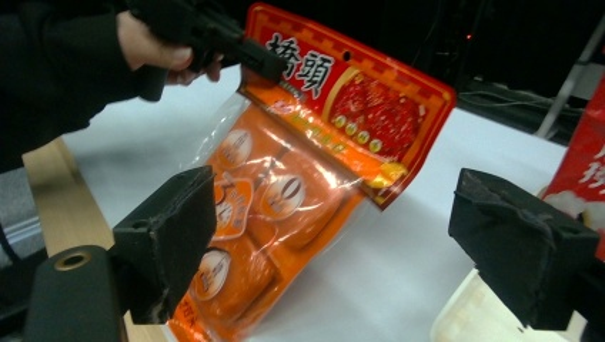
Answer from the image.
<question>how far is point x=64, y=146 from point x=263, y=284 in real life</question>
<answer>about 38.7 cm</answer>
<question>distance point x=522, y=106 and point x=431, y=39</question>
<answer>about 79.3 cm</answer>
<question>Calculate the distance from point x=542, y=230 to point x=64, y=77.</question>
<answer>about 34.3 cm</answer>
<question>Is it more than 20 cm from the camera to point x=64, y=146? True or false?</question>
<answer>true</answer>
